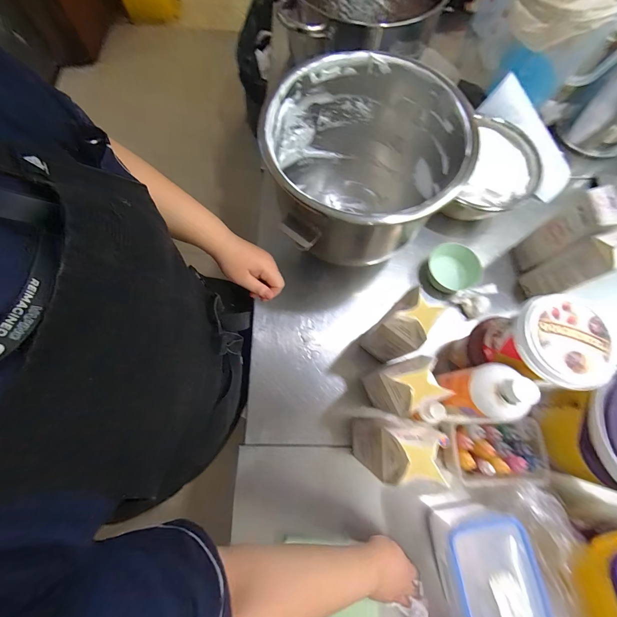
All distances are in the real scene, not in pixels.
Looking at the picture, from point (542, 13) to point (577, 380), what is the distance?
0.735 meters

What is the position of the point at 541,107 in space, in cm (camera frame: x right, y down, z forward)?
(64.0, -55.1, 81.6)

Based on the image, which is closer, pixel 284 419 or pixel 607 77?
pixel 284 419

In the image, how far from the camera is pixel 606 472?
0.472 meters

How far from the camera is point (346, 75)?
546mm

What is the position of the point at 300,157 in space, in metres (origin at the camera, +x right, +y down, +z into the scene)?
(-0.019, -0.340, 0.667)

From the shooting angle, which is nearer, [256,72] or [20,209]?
[20,209]

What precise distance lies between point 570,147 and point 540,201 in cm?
22.7

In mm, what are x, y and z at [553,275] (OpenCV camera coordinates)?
(495, -66, 600)

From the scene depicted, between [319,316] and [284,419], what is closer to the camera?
[284,419]

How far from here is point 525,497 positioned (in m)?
0.477

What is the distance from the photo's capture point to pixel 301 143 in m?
0.636

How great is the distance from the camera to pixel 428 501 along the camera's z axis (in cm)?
58.8

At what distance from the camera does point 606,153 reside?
80.8cm

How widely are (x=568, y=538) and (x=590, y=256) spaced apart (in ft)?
1.514

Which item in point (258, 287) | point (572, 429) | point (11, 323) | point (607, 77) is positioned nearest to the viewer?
point (11, 323)

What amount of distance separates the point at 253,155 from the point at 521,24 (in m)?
1.230

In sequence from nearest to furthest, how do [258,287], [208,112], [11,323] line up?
[11,323], [258,287], [208,112]

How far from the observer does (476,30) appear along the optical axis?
0.909 meters

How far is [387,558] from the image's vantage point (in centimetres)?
44.4

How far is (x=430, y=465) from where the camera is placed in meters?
0.366

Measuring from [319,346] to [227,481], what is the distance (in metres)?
0.365

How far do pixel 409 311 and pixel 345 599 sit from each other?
38.7 centimetres
